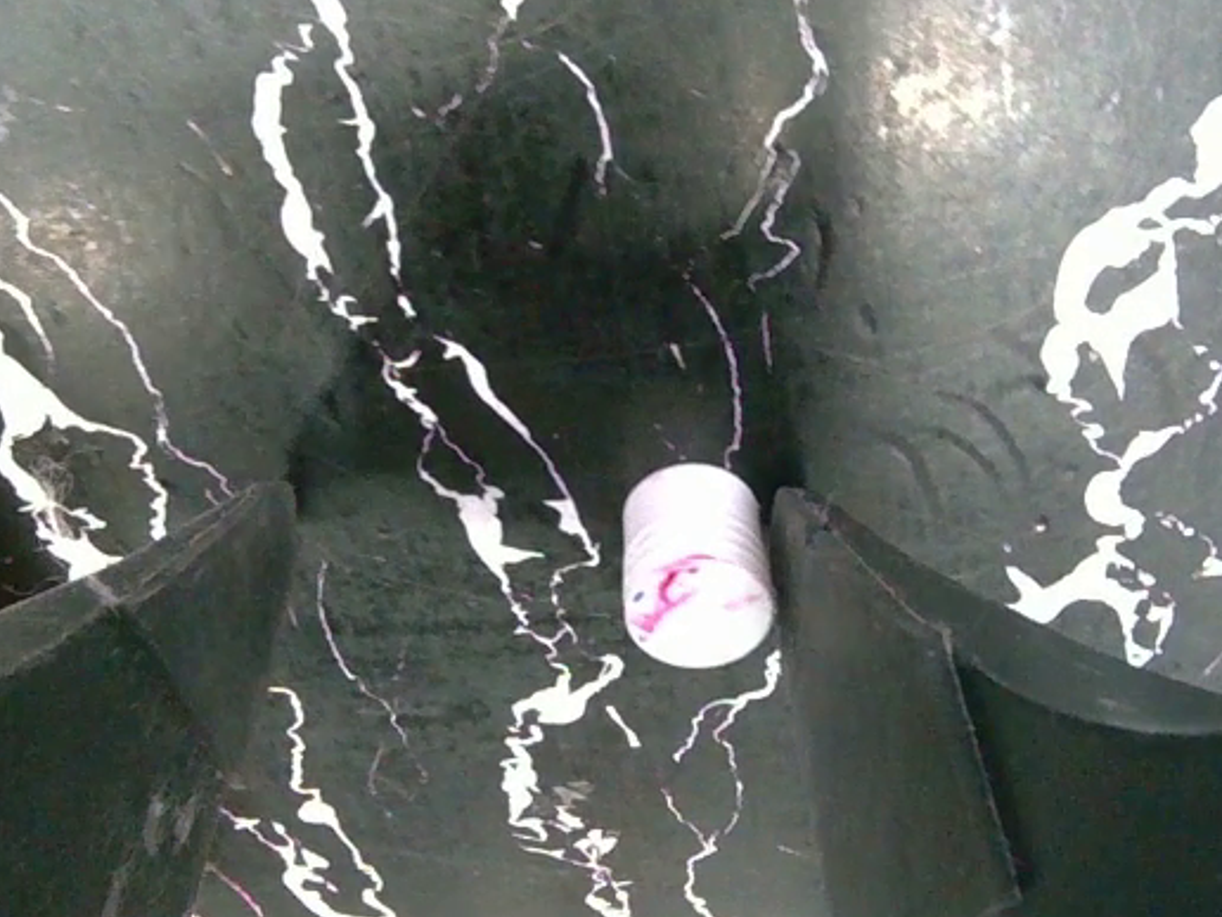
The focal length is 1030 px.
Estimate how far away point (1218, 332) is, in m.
0.134
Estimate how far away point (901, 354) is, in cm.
13.8
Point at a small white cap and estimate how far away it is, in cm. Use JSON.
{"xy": [699, 579], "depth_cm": 13.4}
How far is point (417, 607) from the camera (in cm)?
16.5
